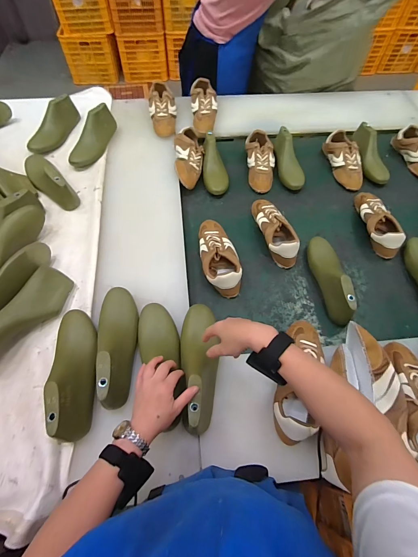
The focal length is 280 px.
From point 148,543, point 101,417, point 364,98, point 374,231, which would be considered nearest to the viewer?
point 148,543

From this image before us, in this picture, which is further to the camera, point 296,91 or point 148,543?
point 296,91

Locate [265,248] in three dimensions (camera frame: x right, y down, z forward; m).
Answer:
(0.167, -0.089, 0.843)

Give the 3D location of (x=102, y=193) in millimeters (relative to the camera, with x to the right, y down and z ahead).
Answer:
(-327, -262, 872)

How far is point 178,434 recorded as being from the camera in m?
0.551

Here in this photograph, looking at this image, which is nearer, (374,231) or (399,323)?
(399,323)

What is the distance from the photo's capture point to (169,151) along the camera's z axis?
98.8 centimetres

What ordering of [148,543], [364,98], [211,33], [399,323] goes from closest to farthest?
[148,543]
[399,323]
[211,33]
[364,98]

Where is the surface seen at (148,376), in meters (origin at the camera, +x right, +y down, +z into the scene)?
(-0.110, 0.177, 0.512)

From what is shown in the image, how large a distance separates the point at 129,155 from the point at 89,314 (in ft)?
1.908

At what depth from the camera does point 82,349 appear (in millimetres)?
605

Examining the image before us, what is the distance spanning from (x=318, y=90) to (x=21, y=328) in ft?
4.752

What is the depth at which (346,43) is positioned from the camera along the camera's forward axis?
3.625 ft

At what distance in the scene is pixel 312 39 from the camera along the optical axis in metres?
1.093

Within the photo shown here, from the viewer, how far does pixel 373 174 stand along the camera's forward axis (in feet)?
3.305

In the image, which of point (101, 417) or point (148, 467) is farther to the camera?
point (101, 417)

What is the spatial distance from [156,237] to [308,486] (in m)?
0.676

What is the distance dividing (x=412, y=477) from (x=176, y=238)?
2.244 feet

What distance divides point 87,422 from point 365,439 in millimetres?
481

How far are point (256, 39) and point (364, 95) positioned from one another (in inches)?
20.27

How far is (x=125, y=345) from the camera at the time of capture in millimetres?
594

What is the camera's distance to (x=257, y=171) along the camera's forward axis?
37.53 inches

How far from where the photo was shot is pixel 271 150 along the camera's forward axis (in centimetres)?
98.0
